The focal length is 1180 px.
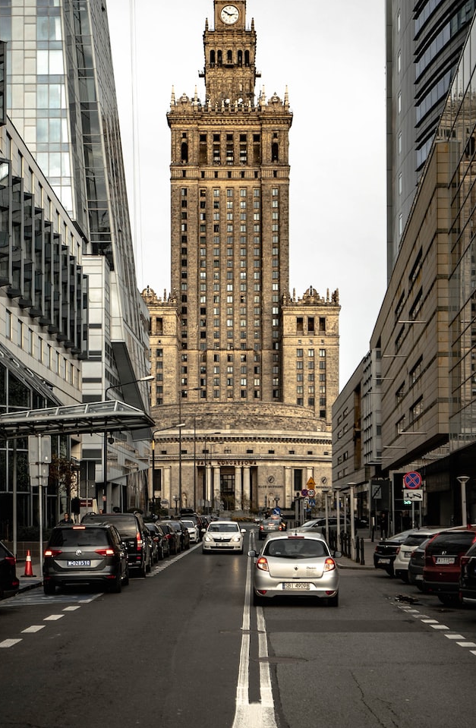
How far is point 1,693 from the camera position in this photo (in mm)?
11542

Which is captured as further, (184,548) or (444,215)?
(184,548)

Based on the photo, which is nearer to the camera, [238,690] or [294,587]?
[238,690]

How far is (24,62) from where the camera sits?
76060 mm

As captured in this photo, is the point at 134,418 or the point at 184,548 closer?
the point at 134,418

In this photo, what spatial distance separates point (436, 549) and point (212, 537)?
29935 millimetres

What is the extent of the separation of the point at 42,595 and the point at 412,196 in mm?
58259

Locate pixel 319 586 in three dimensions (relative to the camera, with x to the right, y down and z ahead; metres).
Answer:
(1.50, 4.05, 21.66)

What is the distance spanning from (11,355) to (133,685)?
35828 millimetres

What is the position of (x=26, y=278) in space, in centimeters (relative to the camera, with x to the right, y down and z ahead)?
(-1015, -409, 5686)

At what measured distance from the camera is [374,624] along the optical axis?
1888cm

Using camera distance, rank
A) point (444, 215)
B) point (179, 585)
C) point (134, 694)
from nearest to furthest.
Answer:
1. point (134, 694)
2. point (179, 585)
3. point (444, 215)

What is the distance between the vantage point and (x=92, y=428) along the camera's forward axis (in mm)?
35627

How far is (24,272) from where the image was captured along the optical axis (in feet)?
185

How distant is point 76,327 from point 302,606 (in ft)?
174

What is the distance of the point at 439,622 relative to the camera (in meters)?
19.5

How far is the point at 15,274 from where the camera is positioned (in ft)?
178

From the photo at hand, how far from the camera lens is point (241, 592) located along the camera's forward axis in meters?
26.4

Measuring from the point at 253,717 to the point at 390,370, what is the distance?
2610 inches

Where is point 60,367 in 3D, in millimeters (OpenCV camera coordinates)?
(-10462, 173, 69795)

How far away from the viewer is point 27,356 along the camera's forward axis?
58.8m

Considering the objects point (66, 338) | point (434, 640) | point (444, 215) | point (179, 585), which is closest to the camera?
point (434, 640)

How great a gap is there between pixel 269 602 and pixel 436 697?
11605 millimetres
